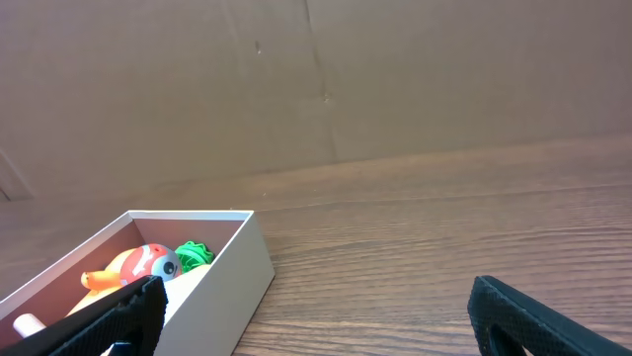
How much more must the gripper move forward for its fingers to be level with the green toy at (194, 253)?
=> 22.8 centimeters
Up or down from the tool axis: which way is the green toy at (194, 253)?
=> down
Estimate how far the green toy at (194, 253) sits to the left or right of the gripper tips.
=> 14.0 centimeters left
